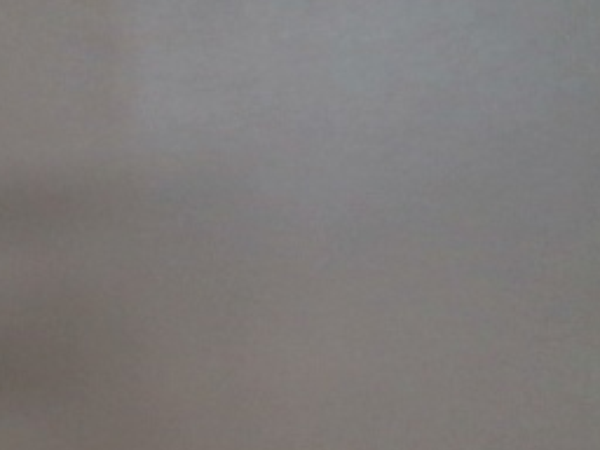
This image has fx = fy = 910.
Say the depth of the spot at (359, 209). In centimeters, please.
Around 54 centimeters
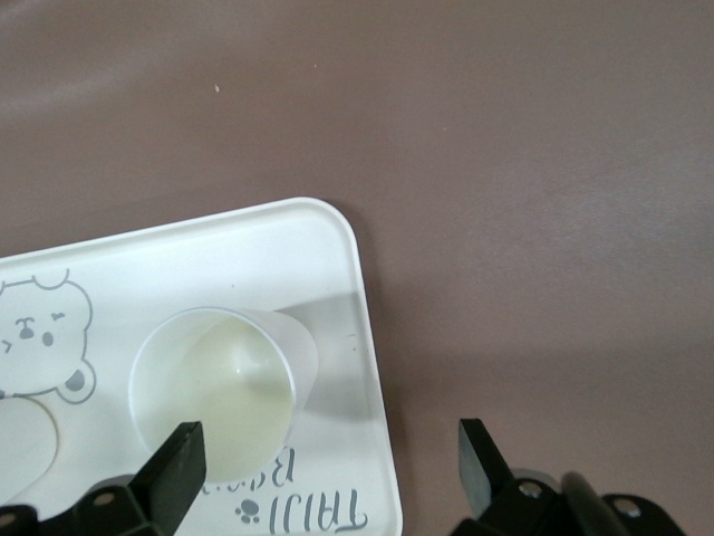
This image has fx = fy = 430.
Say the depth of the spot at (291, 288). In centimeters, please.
Around 26 centimeters
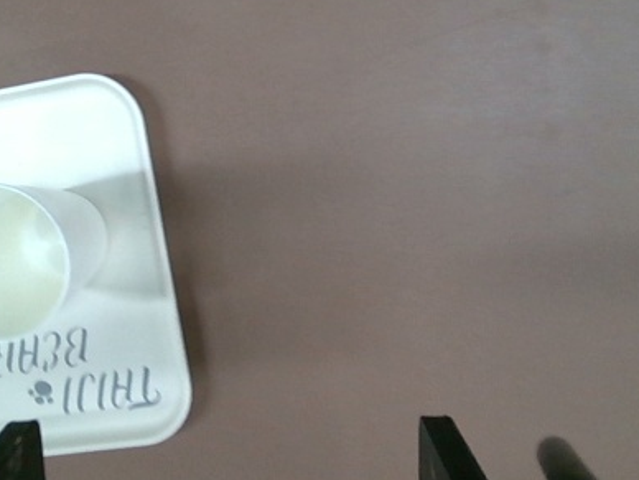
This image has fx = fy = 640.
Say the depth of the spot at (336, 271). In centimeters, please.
Around 37 centimeters
